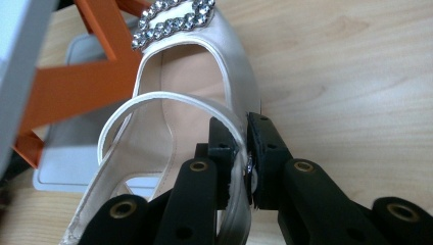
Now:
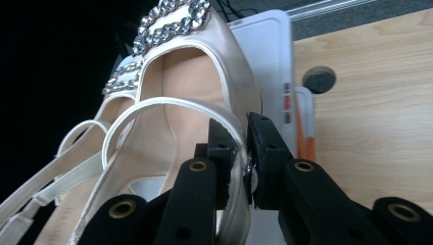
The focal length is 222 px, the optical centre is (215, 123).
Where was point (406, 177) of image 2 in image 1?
[267, 80]
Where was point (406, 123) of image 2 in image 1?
[273, 27]
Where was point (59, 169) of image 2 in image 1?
out of view
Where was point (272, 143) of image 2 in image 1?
on the gripper
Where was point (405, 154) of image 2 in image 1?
[268, 58]
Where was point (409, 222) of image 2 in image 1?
on the gripper
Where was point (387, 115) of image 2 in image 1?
[257, 22]
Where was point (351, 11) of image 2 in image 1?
out of view
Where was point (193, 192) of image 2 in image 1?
on the gripper
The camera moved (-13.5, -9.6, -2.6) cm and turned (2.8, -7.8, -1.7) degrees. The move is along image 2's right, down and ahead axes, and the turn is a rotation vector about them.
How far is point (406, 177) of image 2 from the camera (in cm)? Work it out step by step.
Match in image 1: (267, 80)
Lens distortion: small
With the camera's turn undone = (267, 80) rotated by (-2.8, 7.8, 1.7) degrees = (301, 92)
Parallax in x = 301 - 406 = -105 px
Pixels from centre = 301 - 215 = 86 px
Depth = (focal length * move right - pixels from centre * move ahead) / parallax = (222 * (-13.5) - 86 * (-2.6)) / (-105) = (-2997 - (-223.6)) / (-105) = -2773.4 / (-105) = 26.4 cm
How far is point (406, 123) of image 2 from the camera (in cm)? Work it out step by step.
Match in image 1: (273, 27)
Lens distortion: small
With the camera's turn undone = (273, 27) rotated by (-2.8, 7.8, 1.7) degrees = (308, 38)
Parallax in x = 308 - 406 = -98 px
Pixels from centre = 308 - 215 = 93 px
Depth = (focal length * move right - pixels from centre * move ahead) / parallax = (222 * (-13.5) - 93 * (-2.6)) / (-98) = (-2997 - (-241.8)) / (-98) = -2755.2 / (-98) = 28.1 cm
